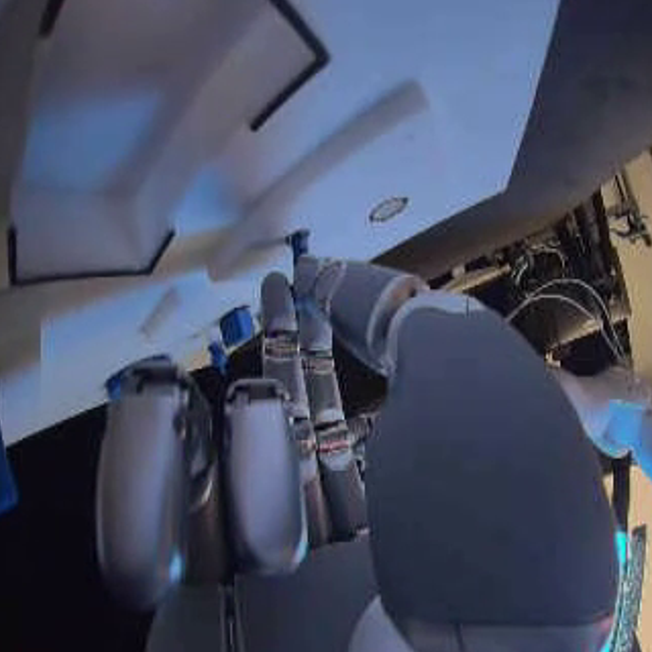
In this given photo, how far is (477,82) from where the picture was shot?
7.7cm

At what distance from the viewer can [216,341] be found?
0.740 ft

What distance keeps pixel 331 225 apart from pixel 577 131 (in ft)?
0.587

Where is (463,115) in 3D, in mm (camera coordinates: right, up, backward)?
(53, 73, -94)

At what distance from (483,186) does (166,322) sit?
0.229 metres

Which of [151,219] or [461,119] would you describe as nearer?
[151,219]

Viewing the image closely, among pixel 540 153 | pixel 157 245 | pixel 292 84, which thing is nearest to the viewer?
pixel 292 84

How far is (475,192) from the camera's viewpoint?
180 mm

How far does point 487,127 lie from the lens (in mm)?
105

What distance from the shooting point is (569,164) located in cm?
17.3

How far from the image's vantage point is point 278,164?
88mm

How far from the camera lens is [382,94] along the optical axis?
0.249ft

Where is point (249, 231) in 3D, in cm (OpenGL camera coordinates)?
(-3.3, 3.2, -11.4)

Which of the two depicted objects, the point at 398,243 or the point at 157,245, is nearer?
the point at 157,245

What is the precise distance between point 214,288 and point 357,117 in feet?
0.348

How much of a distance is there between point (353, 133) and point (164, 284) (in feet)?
0.329

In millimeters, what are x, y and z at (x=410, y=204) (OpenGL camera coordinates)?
(51, 62, -162)

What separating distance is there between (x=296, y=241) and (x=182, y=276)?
5.7cm

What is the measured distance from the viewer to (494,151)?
0.129 m

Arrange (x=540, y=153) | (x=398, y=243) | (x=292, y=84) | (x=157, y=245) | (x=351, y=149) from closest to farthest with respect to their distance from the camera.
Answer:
1. (x=292, y=84)
2. (x=157, y=245)
3. (x=351, y=149)
4. (x=540, y=153)
5. (x=398, y=243)

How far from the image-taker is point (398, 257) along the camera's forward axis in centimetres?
29.2

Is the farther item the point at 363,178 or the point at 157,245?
the point at 363,178

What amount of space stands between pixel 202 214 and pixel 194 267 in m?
0.034
